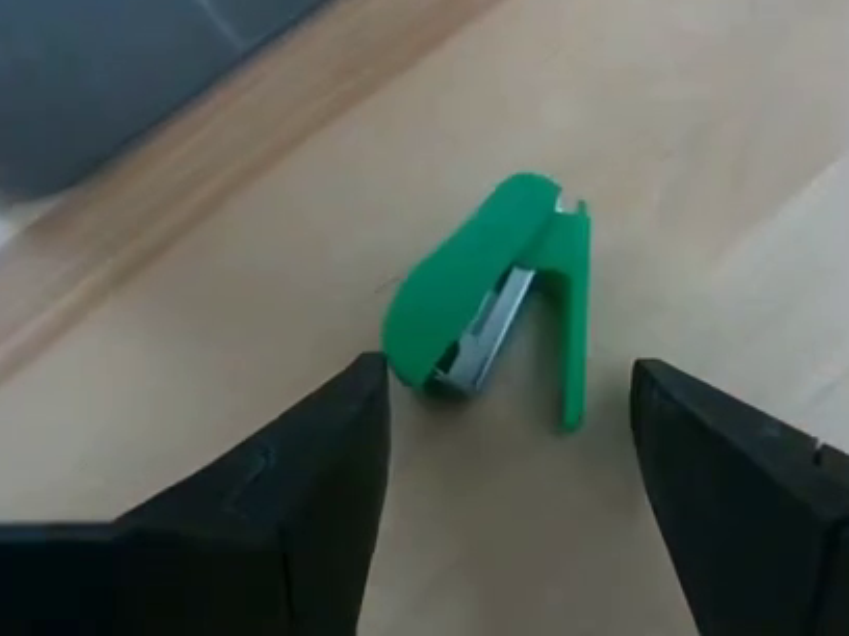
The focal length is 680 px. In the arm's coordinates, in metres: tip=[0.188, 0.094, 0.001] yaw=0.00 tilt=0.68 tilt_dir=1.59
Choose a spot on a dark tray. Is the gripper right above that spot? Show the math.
Dark tray: at (30, 15)
Where the gripper would land: (511, 392)
Gap right in the image: about -0.099 m
Gap up in the image: about 0.080 m
Image right, in the arm's axes = (cos(yaw), sin(yaw)) = (cos(0.00), sin(0.00)) = (1.000, 0.000)
Image up, in the arm's axes = (-sin(yaw), cos(yaw)) = (0.000, 1.000)
Move = gap right * image right + gap up * image up = -0.099 * (1.000, 0.000) + 0.080 * (0.000, 1.000) = (-0.099, 0.080) m
New position = tip + move = (0.188, 0.094) + (-0.099, 0.080) = (0.089, 0.174) m
Length of the move = sqrt((-0.099)^2 + 0.080^2) = 0.127 m
Lined up (within 0.02 m)? 0.127 >= 0.02, so no
